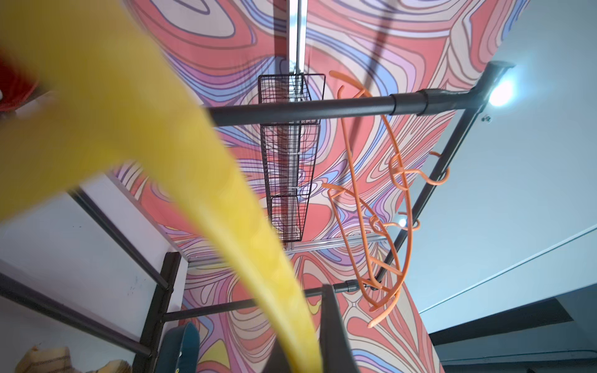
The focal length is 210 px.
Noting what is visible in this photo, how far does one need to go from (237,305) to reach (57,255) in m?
0.41

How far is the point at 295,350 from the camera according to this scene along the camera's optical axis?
2.42 inches

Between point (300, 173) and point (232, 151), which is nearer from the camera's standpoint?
point (232, 151)

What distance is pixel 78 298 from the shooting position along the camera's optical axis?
392 mm

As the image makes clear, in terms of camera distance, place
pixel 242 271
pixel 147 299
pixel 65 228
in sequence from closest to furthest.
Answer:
1. pixel 242 271
2. pixel 65 228
3. pixel 147 299

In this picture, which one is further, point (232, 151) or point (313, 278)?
point (313, 278)

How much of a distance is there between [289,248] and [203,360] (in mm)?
486

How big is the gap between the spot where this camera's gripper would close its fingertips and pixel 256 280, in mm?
45

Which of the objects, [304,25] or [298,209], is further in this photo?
[298,209]

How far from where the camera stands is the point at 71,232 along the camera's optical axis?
0.39m

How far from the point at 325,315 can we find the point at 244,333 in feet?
2.94

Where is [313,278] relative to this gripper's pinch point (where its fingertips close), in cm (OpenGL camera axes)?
(6.2, -35.0, -84.1)

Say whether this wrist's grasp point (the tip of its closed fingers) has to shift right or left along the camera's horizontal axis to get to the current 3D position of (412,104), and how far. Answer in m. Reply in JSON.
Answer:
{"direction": "right", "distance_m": 0.148}

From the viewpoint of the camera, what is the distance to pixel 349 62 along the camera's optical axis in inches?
17.75

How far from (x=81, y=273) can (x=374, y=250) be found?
1.02 m

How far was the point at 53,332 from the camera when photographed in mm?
341

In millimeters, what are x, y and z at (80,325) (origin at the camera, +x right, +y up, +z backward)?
(-375, -228, -357)

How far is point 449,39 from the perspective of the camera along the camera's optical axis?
459 mm

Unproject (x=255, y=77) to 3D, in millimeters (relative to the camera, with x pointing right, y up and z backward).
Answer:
(-94, 210, -441)

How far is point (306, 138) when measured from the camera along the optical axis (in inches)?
22.75

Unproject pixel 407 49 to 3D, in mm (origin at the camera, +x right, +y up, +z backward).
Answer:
(236, 275, -456)

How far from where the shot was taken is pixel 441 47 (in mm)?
468

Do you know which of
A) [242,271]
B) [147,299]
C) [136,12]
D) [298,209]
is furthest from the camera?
[298,209]

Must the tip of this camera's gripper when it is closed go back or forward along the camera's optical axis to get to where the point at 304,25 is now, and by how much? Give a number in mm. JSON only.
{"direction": "forward", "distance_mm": 256}

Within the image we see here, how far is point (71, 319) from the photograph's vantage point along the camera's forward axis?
341 mm

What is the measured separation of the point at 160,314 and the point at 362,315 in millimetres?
716

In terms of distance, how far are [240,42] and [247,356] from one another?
2.977 feet
